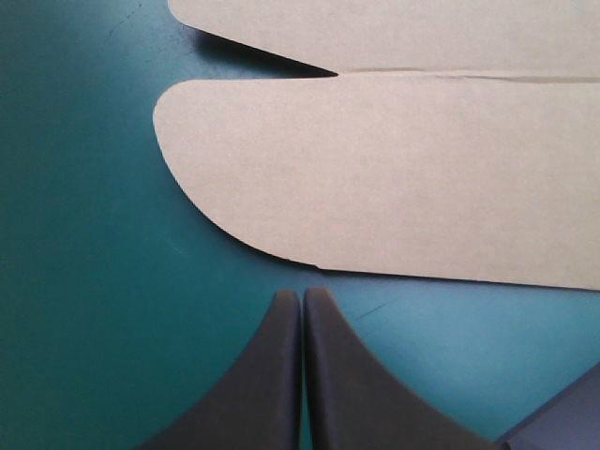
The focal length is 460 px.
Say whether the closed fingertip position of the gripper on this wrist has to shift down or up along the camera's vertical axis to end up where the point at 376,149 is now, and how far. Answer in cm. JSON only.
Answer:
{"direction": "up", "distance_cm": 5.7}

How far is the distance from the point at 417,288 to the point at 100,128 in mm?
185

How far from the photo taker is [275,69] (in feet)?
0.82

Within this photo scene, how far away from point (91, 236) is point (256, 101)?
10.9cm

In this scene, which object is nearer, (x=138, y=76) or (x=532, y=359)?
(x=532, y=359)

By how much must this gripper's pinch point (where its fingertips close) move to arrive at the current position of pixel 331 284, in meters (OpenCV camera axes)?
(0.014, 0.006, 0.091)

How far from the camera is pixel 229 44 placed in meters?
0.26

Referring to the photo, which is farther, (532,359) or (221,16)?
(221,16)

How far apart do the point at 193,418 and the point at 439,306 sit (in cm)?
15.6

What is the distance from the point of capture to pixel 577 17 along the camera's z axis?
0.754 feet

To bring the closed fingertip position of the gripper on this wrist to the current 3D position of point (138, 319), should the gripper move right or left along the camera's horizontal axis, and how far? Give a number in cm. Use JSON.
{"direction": "left", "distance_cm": 7.6}

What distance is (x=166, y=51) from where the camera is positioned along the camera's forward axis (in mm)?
263

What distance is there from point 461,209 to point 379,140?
0.166ft

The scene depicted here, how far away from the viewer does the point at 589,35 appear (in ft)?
0.74

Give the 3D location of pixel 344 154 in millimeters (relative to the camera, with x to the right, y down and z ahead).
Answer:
(24, -24, 228)

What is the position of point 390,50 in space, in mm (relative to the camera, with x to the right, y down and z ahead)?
(49, -79, 241)

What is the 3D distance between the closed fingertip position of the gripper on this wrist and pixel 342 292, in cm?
9.2

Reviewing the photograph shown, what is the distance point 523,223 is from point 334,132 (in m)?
0.10

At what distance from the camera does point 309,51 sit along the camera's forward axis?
0.25m

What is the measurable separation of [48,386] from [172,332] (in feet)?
0.21

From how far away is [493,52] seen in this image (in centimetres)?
23.1

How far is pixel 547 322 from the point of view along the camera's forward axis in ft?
0.63

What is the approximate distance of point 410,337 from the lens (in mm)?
200

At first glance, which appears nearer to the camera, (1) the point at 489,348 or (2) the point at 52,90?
(1) the point at 489,348

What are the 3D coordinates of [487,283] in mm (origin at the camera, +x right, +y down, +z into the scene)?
(83, 35, 201)
